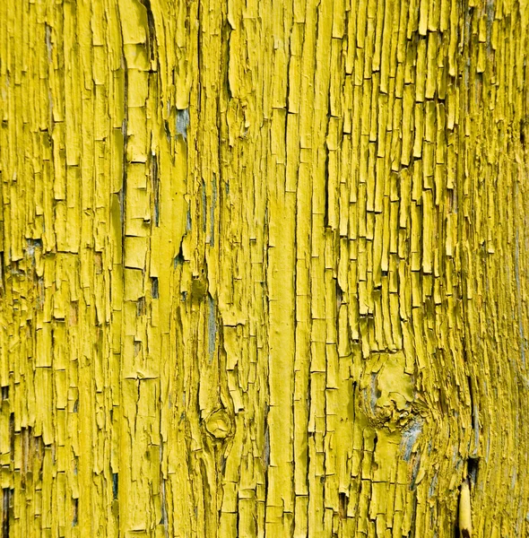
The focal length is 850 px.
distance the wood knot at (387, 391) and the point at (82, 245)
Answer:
10.8 centimetres
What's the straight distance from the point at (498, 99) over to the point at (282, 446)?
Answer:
13.2 centimetres
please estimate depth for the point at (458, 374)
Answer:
27.8 centimetres
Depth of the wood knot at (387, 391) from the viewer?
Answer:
27.5 centimetres
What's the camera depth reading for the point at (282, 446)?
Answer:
27.5 centimetres
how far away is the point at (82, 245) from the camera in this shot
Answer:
27.2 centimetres
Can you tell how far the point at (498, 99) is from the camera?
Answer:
27.7 centimetres
